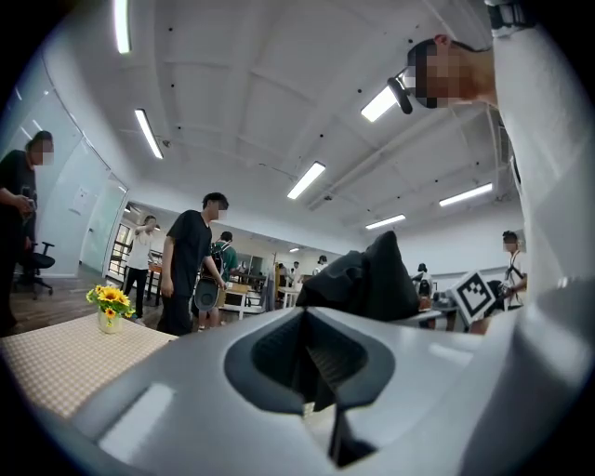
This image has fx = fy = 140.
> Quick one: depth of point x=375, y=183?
296 cm
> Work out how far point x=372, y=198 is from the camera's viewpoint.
344 cm
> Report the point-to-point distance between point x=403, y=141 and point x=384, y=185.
119 cm
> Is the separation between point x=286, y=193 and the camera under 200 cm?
No
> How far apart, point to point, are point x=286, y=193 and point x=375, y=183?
243 cm
